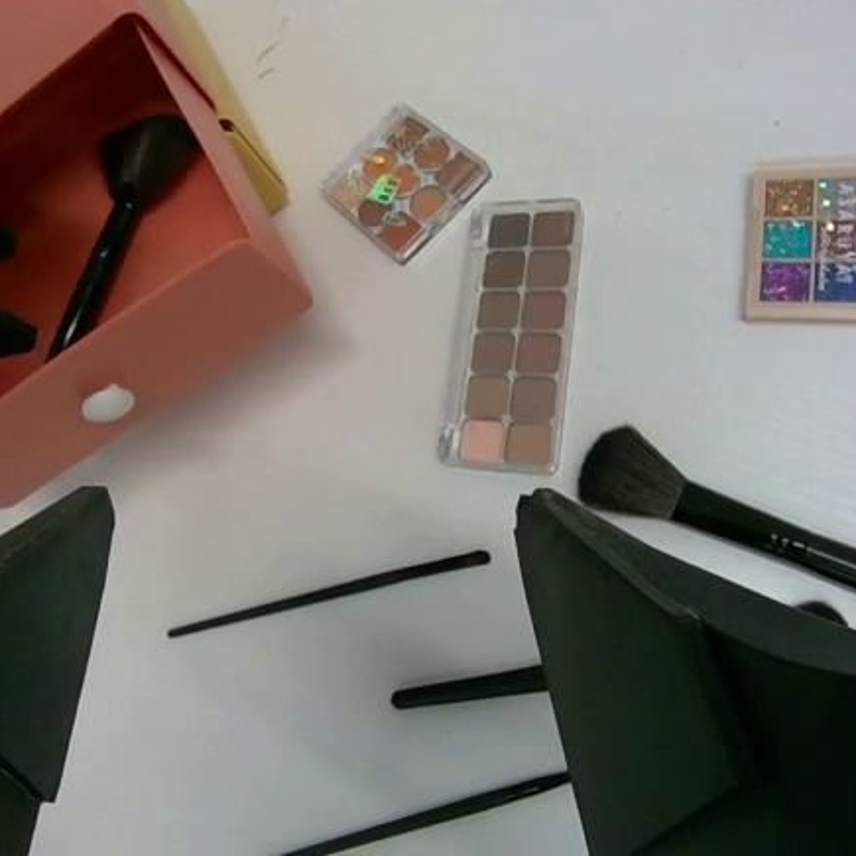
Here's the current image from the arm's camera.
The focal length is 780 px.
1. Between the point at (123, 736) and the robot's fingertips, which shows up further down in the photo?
the point at (123, 736)
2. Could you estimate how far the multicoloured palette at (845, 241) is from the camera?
12 inches
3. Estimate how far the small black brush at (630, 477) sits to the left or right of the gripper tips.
right 5 inches
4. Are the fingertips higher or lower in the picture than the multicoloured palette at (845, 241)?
lower
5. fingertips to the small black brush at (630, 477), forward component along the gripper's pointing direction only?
4 inches
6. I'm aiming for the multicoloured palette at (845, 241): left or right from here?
right
